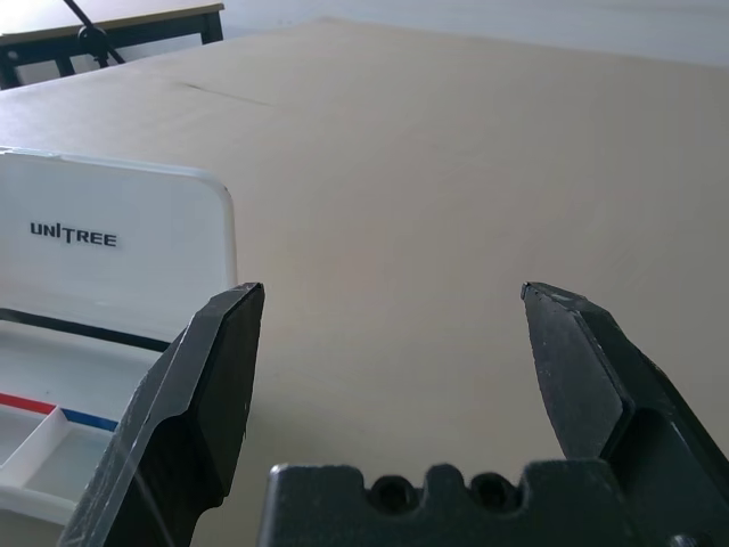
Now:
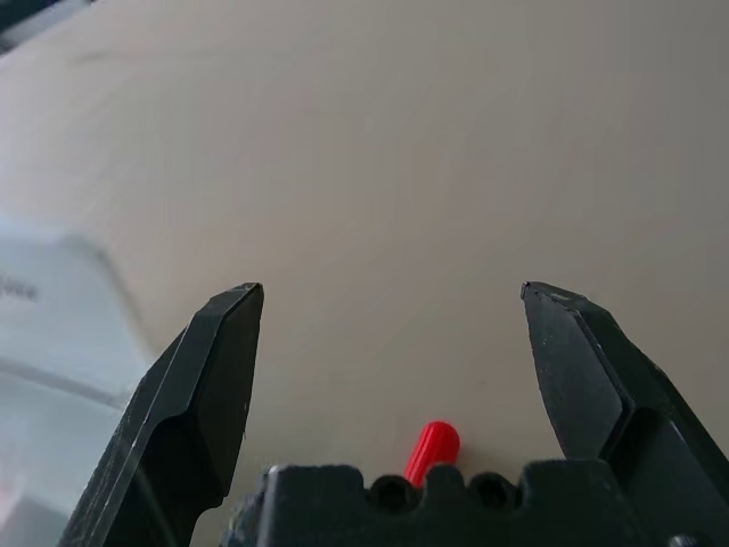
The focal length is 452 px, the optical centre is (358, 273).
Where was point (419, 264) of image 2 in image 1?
[448, 372]
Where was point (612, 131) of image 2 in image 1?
[678, 297]
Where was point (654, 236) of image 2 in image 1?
[711, 424]
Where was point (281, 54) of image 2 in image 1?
[367, 126]
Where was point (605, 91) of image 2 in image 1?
[677, 255]
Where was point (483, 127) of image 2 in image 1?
[545, 252]
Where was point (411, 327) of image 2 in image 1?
[423, 438]
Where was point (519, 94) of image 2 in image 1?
[589, 231]
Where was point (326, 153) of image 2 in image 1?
[383, 229]
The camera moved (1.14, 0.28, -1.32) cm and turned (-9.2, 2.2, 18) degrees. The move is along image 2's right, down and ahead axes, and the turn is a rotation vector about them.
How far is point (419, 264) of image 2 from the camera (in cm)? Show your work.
Same point in image 1: (448, 372)
Lens distortion: small
Corrected for the turn = (448, 372) rotated by (9.2, -2.2, -18) degrees = (443, 270)
Parallax in x = 443 - 419 = 24 px
Pixels from centre = 443 - 358 = 85 px
Depth = (focal length * move right - pixels from centre * move ahead) / parallax = (452 * 1.14 - 85 * (-1.32)) / 24 = (515.28 - (-112.2)) / 24 = 627.48 / 24 = 26.1 cm
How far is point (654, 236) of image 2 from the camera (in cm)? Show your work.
Same point in image 1: (711, 424)
Lens distortion: small
Corrected for the turn = (711, 424) rotated by (9.2, -2.2, -18) degrees = (694, 238)
Parallax in x = 694 - 654 = 40 px
Pixels from centre = 694 - 358 = 336 px
Depth = (focal length * move right - pixels from centre * move ahead) / parallax = (452 * 1.14 - 336 * (-1.32)) / 40 = (515.28 - (-443.52)) / 40 = 958.8 / 40 = 24.0 cm
